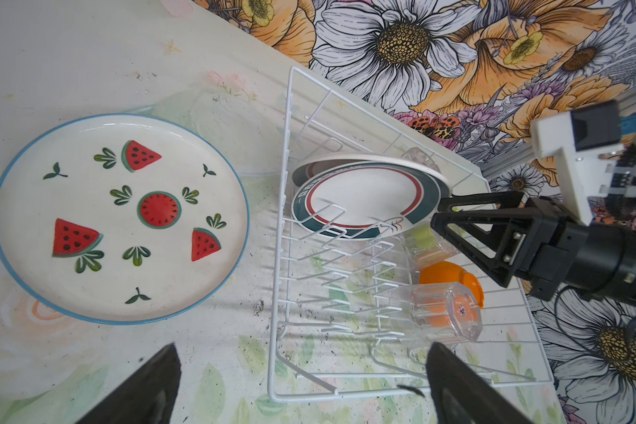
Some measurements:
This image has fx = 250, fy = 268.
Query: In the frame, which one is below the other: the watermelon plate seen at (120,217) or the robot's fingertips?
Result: The robot's fingertips appear below the watermelon plate seen at (120,217) in the frame.
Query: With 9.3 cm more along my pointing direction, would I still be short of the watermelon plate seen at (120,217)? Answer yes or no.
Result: yes
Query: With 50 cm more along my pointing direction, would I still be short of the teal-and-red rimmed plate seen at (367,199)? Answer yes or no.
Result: no
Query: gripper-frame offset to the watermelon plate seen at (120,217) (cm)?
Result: In the end effector's own frame, reaching the watermelon plate seen at (120,217) takes a move of 17.7 cm left, 2.4 cm down and 15.9 cm forward.
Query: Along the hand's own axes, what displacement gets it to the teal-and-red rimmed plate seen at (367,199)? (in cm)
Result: It's 8.1 cm right, 3.5 cm down and 22.7 cm forward in the gripper's frame.
